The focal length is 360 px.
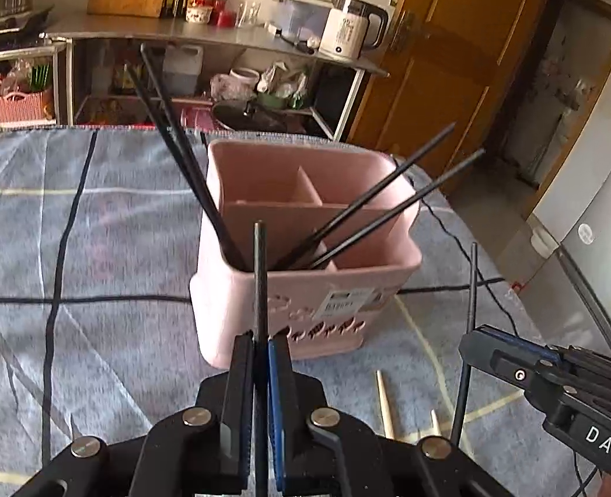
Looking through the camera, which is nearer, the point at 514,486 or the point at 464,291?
the point at 514,486

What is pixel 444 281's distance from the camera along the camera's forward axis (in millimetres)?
425

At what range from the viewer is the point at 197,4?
1125mm

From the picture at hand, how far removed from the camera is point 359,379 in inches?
11.54

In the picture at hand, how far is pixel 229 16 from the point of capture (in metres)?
1.200

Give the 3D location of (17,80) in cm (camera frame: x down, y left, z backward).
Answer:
(-57.5, 93.4, -80.4)

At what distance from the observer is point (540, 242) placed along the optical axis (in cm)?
229.0

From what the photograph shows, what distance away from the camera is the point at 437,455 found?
65mm

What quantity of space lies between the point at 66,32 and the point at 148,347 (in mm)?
1070

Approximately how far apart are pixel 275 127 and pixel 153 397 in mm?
1270

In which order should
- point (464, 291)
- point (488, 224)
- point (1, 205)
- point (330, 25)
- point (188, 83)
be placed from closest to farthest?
point (1, 205) < point (464, 291) < point (330, 25) < point (188, 83) < point (488, 224)

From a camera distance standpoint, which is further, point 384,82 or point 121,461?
point 384,82

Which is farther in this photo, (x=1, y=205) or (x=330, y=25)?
(x=330, y=25)

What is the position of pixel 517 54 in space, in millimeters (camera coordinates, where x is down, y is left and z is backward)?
(-977, -1113, -1400)

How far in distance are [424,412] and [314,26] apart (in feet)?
4.524

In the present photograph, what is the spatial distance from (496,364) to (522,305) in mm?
362

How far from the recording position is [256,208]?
0.731 feet

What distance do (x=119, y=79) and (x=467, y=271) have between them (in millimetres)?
1408

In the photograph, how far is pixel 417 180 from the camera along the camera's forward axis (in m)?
0.603

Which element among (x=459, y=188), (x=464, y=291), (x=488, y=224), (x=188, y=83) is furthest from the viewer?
(x=459, y=188)

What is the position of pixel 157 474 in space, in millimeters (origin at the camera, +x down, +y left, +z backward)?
(43, 27, -54)

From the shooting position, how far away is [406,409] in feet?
0.925

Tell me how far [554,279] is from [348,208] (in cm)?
97.4
